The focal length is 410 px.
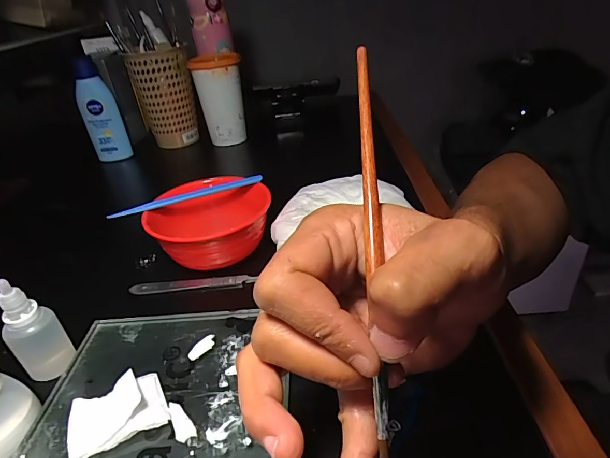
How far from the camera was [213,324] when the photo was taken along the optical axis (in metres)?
0.297

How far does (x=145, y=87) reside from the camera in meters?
0.597

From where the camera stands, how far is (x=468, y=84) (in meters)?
1.031

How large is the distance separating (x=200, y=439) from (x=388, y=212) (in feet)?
0.521

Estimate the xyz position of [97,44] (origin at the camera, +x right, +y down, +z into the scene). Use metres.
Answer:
(-0.334, -0.296, 0.654)

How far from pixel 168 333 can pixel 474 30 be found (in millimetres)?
956

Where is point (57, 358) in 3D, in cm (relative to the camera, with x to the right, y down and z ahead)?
(-17.6, 9.2, 28.9)

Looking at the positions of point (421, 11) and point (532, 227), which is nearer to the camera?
point (532, 227)

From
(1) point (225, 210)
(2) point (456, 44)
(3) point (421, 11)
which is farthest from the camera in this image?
(2) point (456, 44)

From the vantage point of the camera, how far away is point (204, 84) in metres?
0.586

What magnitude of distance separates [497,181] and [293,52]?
2.479 feet

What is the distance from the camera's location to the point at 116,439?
218 mm

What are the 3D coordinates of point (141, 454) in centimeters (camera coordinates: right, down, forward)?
(-8.8, 12.2, 21.9)

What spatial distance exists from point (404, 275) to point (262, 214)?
225mm

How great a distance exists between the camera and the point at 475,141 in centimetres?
107.3

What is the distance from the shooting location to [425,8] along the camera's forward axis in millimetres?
815

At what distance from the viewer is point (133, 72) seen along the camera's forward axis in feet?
1.927

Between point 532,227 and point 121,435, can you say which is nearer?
point 121,435

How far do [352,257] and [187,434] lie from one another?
140 millimetres

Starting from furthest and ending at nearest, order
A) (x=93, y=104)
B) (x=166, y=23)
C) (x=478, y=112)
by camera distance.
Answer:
(x=478, y=112) > (x=166, y=23) > (x=93, y=104)

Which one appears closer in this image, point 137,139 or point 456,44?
point 137,139

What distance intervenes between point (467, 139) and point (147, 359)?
1.017 meters

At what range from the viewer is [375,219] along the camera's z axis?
16.2 centimetres
